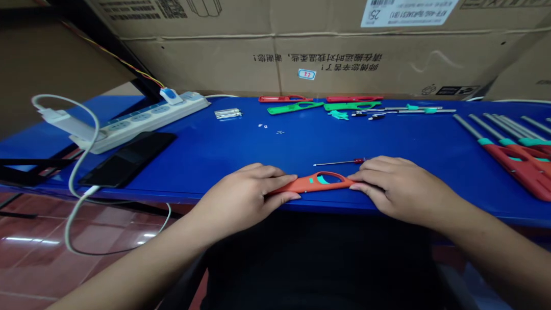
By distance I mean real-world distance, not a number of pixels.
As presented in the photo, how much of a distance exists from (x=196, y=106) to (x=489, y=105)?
0.740 meters

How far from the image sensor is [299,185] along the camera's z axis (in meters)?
0.242

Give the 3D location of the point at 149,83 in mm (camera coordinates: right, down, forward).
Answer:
(-340, -258, 506)

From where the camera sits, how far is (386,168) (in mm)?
189

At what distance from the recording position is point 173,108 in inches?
16.76

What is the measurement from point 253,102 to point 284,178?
349 mm

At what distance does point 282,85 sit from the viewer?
449 millimetres

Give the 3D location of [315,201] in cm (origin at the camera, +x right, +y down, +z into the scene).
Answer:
(6.1, 9.4, 23.7)

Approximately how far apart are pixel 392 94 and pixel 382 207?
41.6cm

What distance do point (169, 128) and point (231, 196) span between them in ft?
1.095

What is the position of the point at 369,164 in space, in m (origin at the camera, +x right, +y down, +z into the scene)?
(0.129, 0.017, 0.210)

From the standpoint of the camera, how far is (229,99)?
494 millimetres

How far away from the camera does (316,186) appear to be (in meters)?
0.240

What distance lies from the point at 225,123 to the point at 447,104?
1.880 feet

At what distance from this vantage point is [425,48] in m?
0.304

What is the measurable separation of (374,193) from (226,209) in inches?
7.40

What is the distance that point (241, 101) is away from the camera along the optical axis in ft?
1.583

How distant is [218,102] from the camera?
0.483 m
